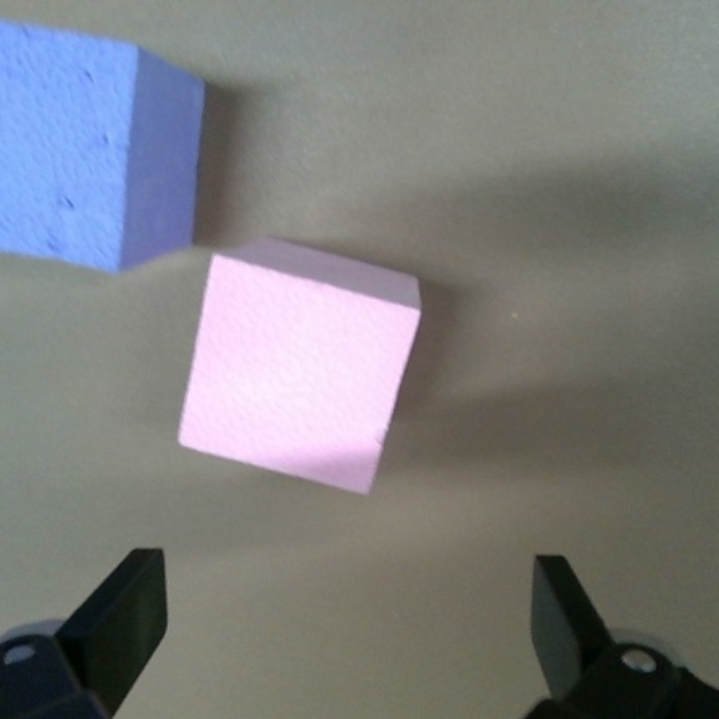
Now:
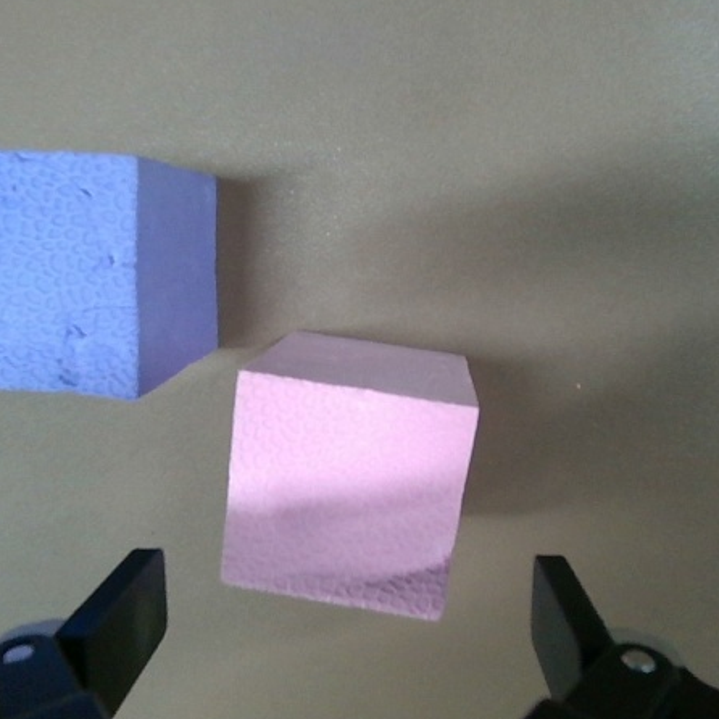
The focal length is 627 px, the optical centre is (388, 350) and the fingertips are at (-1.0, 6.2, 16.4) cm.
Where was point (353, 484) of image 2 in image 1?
[303, 366]
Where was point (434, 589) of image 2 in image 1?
[365, 465]
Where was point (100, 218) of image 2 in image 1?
[99, 100]
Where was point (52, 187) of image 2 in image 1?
[56, 65]
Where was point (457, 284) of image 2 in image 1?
[416, 211]
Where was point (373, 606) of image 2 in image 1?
[312, 477]
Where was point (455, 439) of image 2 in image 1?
[397, 336]
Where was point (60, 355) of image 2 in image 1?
[50, 223]
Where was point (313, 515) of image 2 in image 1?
[265, 390]
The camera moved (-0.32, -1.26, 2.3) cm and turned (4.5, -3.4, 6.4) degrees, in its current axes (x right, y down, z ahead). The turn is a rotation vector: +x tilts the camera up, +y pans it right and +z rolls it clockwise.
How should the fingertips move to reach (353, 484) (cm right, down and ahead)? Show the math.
In image 1: (303, 366)
Lens distortion: small
Corrected for the turn = (303, 366) rotated by (-4.5, 3.4, -6.4) degrees = (345, 422)
Disparity in y = 422 - 484 = -62 px
Pixels from centre = 422 - 350 = 72 px
Depth = (focal length * move down - pixels from centre * move ahead) / disparity = (627 * (-1.26) - 72 * 2.3) / (-62) = (-790.02 - 165.6) / (-62) = -955.62 / (-62) = 15.4 cm
Right of the camera = (x - centre x) * depth / focal length = (353 - 388) * 15.4 / 627 = -0.9 cm
Down from the camera = (y - centre y) * depth / focal length = (484 - 350) * 15.4 / 627 = 3.3 cm
Offset = (right, down, depth) - fingertips = (-0.9, 3.3, 15.4) - (-1.0, 6.2, 16.4) = (0.1, -2.9, -1.0) cm
Between the fingers? no
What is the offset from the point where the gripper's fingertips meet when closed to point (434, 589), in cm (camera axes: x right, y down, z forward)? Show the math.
In image 1: (365, 465)
Lens distortion: small
Corrected for the turn = (365, 465) rotated by (-4.5, 3.4, -6.4) degrees = (418, 516)
Disparity in y = 516 - 589 = -73 px
Pixels from centre = 516 - 350 = 166 px
Depth = (focal length * move down - pixels from centre * move ahead) / disparity = (627 * (-1.26) - 166 * 2.3) / (-73) = (-790.02 - 381.8) / (-73) = -1171.82 / (-73) = 16.1 cm
Right of the camera = (x - centre x) * depth / focal length = (434 - 388) * 16.1 / 627 = 1.2 cm
Down from the camera = (y - centre y) * depth / focal length = (589 - 350) * 16.1 / 627 = 6.1 cm
Offset = (right, down, depth) - fingertips = (1.2, 6.1, 16.1) - (-1.0, 6.2, 16.4) = (2.2, -0.1, -0.3) cm
Between the fingers? maybe
